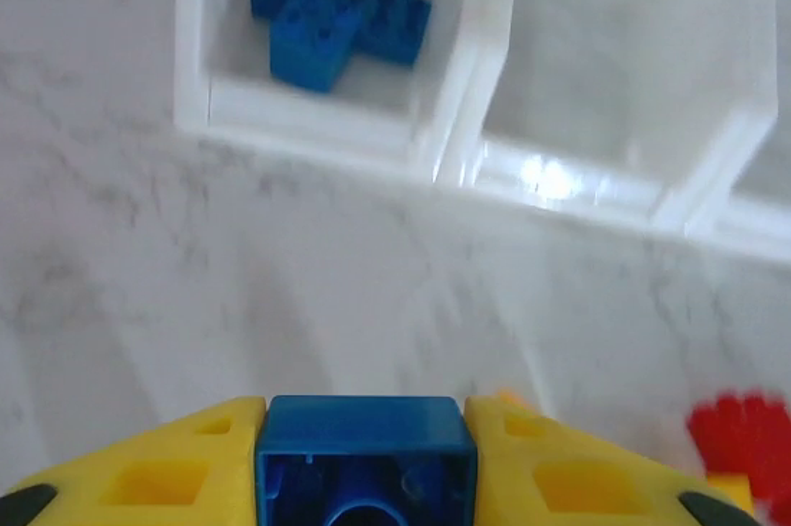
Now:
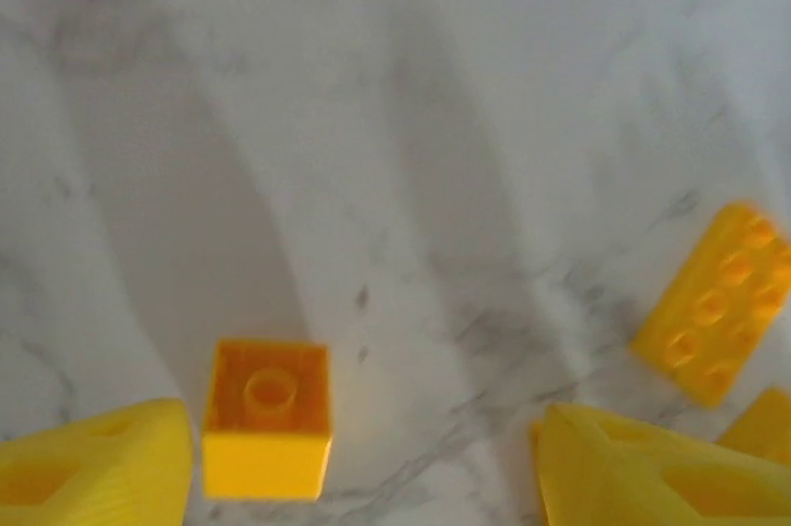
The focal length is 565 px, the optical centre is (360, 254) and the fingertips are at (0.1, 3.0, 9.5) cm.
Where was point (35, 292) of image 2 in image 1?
out of view
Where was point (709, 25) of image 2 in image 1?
[484, 265]
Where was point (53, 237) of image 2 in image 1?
[8, 447]
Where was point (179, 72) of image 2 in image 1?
[101, 326]
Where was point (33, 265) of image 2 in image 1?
out of view
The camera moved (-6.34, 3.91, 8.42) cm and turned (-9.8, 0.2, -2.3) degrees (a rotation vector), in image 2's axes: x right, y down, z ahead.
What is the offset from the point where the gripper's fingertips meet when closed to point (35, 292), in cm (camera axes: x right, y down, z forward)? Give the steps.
In image 1: out of view, so can't triangulate
Depth ~ 15.8 cm
Right of the camera = (x - centre x) * depth / focal length = (35 - 360) * 15.8 / 565 = -9.1 cm
Down from the camera = (y - centre y) * depth / focal length = (292 - 254) * 15.8 / 565 = 1.1 cm
From the fingertips = (right, down, depth) - fingertips = (-9.1, 1.1, 15.8) - (0.1, 3.0, 9.5) = (-9.2, -1.9, 6.3) cm
Would the fingertips close on that exact spot? no
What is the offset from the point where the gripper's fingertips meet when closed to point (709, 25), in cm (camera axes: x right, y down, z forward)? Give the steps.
In image 1: (484, 265)
Lens distortion: small
Without the rotation = (484, 265) rotated by (9.8, -0.2, 2.3) degrees = (485, 173)
Disparity in x = 485 - 709 = -224 px
Pixels from centre = 485 - 360 = 125 px
Depth = (focal length * move right - pixels from centre * move ahead) / disparity = (565 * (-6.34) - 125 * 8.42) / (-224) = (-3582.1 - 1052.5) / (-224) = -4634.6 / (-224) = 20.7 cm
Right of the camera ~ 13.0 cm
Down from the camera ~ -8.5 cm
From the fingertips = (right, down, depth) - fingertips = (13.0, -8.5, 20.7) - (0.1, 3.0, 9.5) = (12.9, -11.5, 11.2) cm
Would the fingertips close on that exact spot? no
